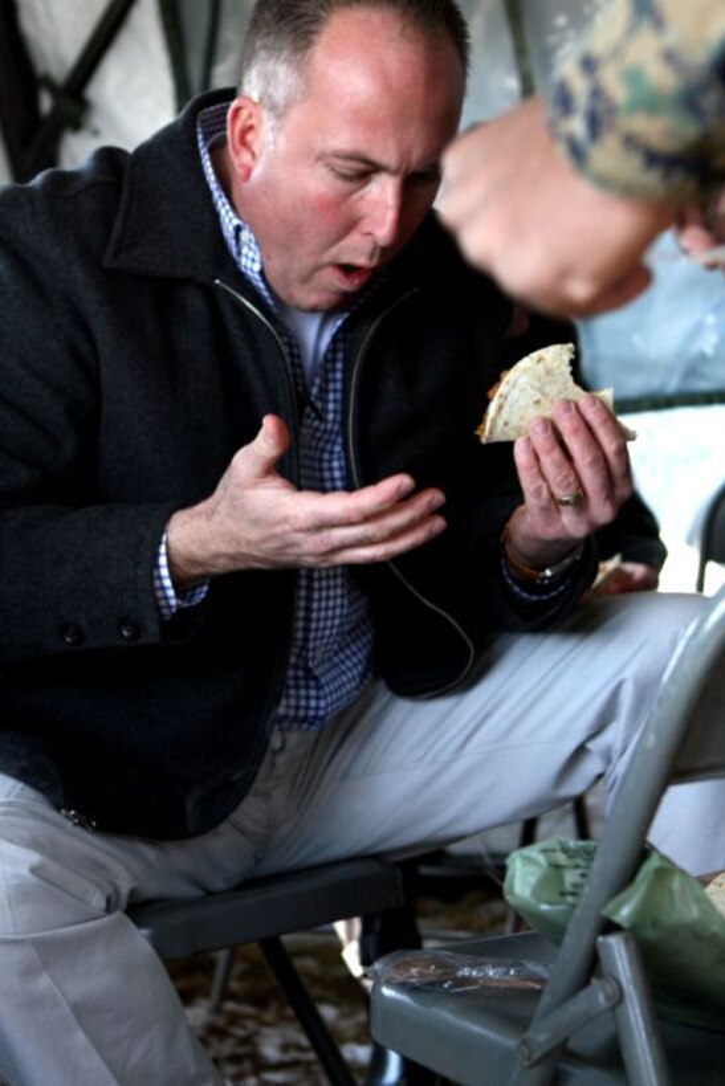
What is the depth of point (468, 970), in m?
2.81
